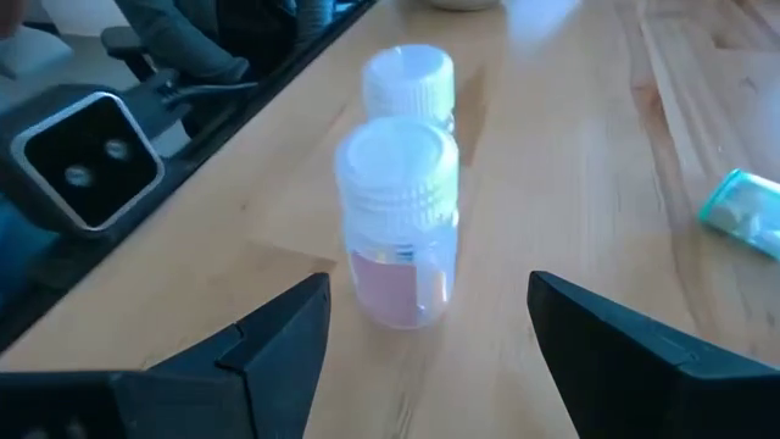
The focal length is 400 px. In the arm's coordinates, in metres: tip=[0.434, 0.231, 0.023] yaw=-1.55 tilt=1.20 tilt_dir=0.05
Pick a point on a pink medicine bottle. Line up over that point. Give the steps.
Pink medicine bottle: pixel (396, 157)
Going straight down, the gripper lands at: (436, 342)
Offset right in the image: about -0.009 m
Offset up in the image: about 0.014 m
Image right, in the arm's axes = (cos(yaw), sin(yaw)) = (cos(-1.55), sin(-1.55)) = (0.021, -1.000)
Image up, in the arm's axes = (-sin(yaw), cos(yaw)) = (1.000, 0.021)
Move = offset right * image right + offset up * image up = -0.009 * (0.021, -1.000) + 0.014 * (1.000, 0.021) = (0.014, 0.009) m
Target = tip + move = (0.434, 0.231) + (0.014, 0.009) = (0.448, 0.240) m
Length of the move = sqrt(0.014^2 + 0.009^2) = 0.017 m
Lined up to begin with (within 0.02 m)? 0.017 < 0.02, so yes
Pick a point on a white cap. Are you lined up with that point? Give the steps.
White cap: pixel (410, 71)
Going straight down, the gripper lands at: (436, 342)
Offset right in the image: about -0.005 m
Offset up in the image: about 0.063 m
Image right, in the arm's axes = (cos(yaw), sin(yaw)) = (cos(-1.55), sin(-1.55)) = (0.021, -1.000)
Image up, in the arm's axes = (-sin(yaw), cos(yaw)) = (1.000, 0.021)
Move = offset right * image right + offset up * image up = -0.005 * (0.021, -1.000) + 0.063 * (1.000, 0.021) = (0.063, 0.006) m
Target = tip + move = (0.434, 0.231) + (0.063, 0.006) = (0.497, 0.237) m
Length of the move = sqrt(0.063^2 + 0.006^2) = 0.063 m
Lined up (within 0.02 m)? 0.063 >= 0.02, so no
